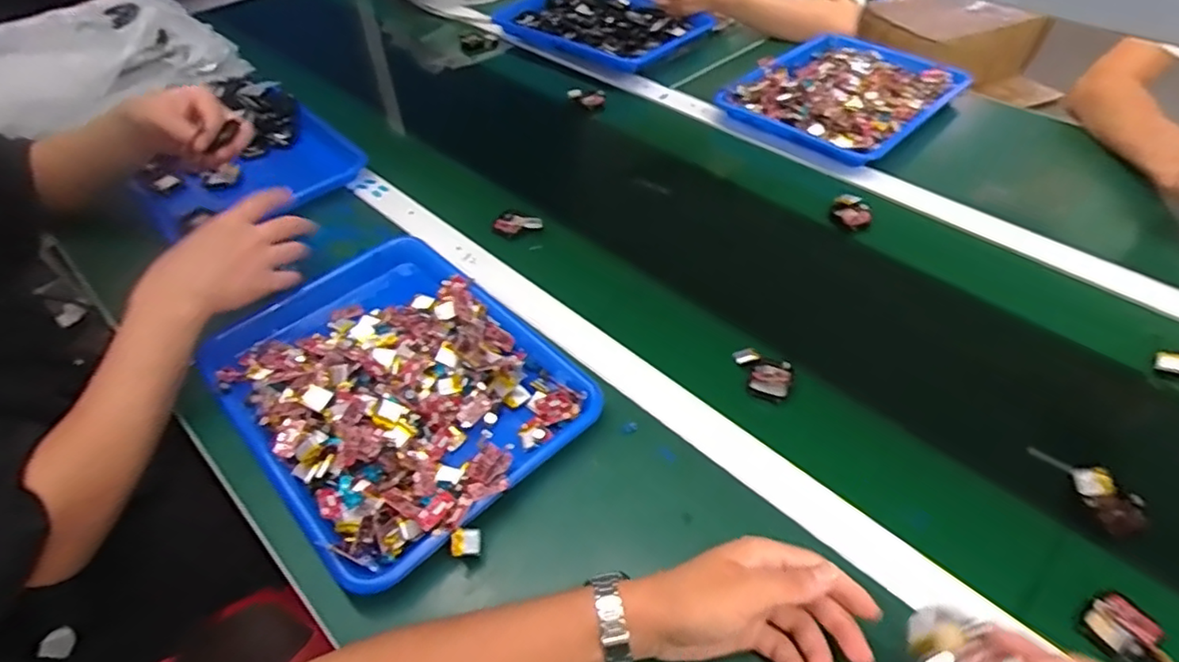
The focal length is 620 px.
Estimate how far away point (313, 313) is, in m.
0.55
